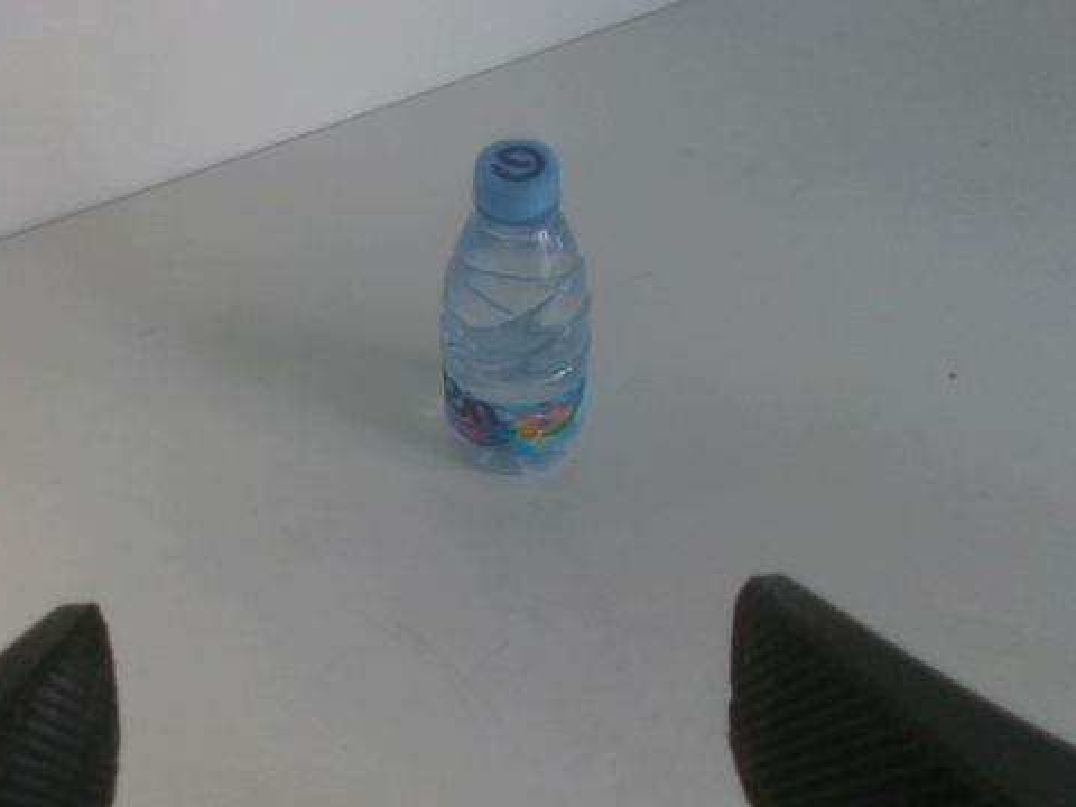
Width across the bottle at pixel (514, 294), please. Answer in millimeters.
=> 58 millimeters
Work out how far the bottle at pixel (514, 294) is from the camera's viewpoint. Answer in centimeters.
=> 38.5 centimeters
